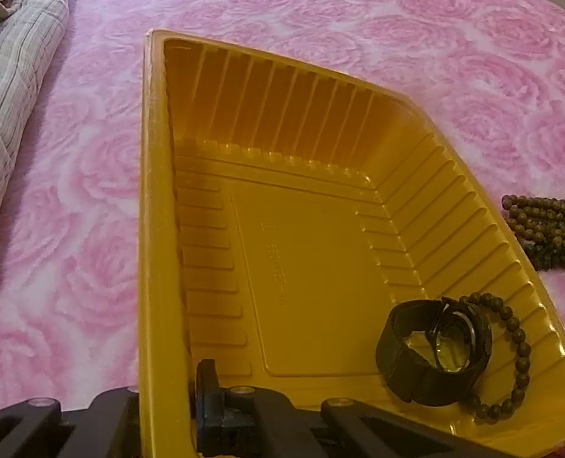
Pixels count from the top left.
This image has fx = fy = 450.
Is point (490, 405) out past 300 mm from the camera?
nope
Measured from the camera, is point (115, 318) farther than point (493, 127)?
nope
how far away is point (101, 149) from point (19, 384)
about 242 mm
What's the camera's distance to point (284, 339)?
about 204 mm
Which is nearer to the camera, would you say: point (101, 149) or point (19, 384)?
point (19, 384)
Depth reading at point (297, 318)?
about 216 mm
